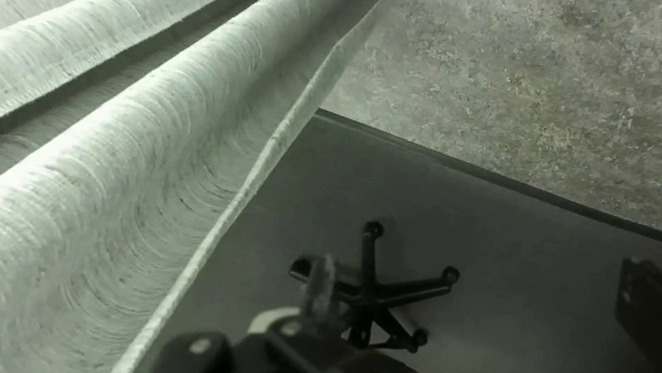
Q: How far into the scene is the surface at (438, 264), counting from the camera?
[a] 91 centimeters
[b] 386 centimeters
[c] 188 centimeters
[d] 795 centimeters
A: c
Q: Give the depth of the surface at (568, 192) relative to the camera.
[a] 167 centimeters
[b] 61 centimeters
[c] 37 centimeters
[d] 101 centimeters
A: a
Q: If I'm looking through this camera, how far away is the surface at (622, 137)?
[a] 72 centimeters
[b] 34 centimeters
[c] 154 centimeters
[d] 16 centimeters
A: c
Q: Depth ordering question: the surface at (564, 244) in front of the surface at (498, 1) relative to the camera?
[a] Yes
[b] No
A: b
Q: Next, the distance between the surface at (570, 44) and the surface at (438, 63).
[a] 38 centimeters
[b] 60 centimeters
A: a
Q: How far would I have to move to get from the surface at (438, 264) to the surface at (498, 1) in a straight line?
[a] 28 centimeters
[b] 92 centimeters
[c] 15 centimeters
[d] 50 centimeters
A: b
Q: Where along the depth axis is the surface at (570, 44), counting from the camera?
[a] 145 centimeters
[b] 67 centimeters
[c] 31 centimeters
[d] 14 centimeters
A: a
